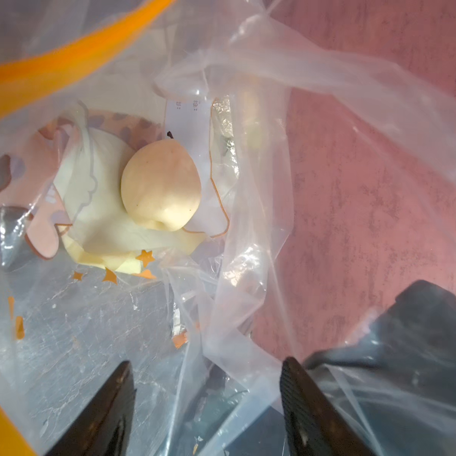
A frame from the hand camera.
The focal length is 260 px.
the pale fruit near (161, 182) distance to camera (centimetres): 22.1
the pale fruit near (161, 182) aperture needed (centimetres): 7.3
